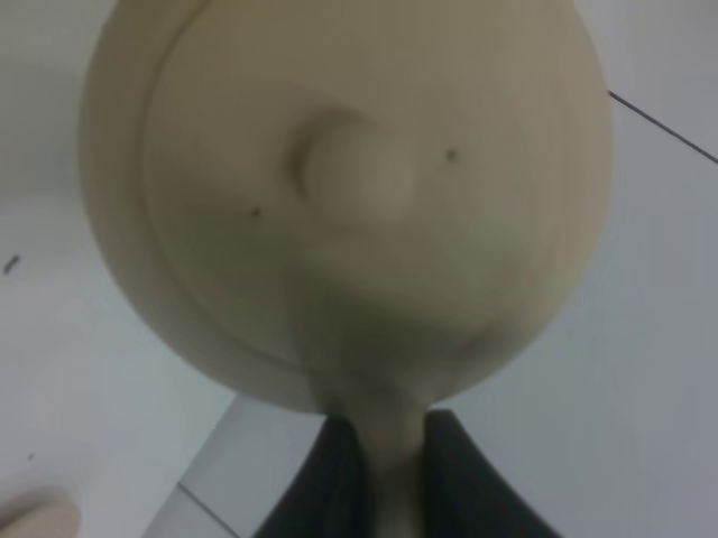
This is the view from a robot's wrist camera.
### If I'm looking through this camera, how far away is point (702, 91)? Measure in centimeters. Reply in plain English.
Point (702, 91) is at a depth of 40.8 cm.

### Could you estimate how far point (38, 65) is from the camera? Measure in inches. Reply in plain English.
The camera sees point (38, 65) at a depth of 5.9 in.

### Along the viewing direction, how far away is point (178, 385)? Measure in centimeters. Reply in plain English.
In this image, the depth of point (178, 385) is roughly 36.9 cm.

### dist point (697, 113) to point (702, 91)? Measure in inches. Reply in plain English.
The straight-line distance between point (697, 113) and point (702, 91) is 0.5 in.

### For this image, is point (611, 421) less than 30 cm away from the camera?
no

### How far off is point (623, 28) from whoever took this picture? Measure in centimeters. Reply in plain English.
The camera sees point (623, 28) at a depth of 41.1 cm.

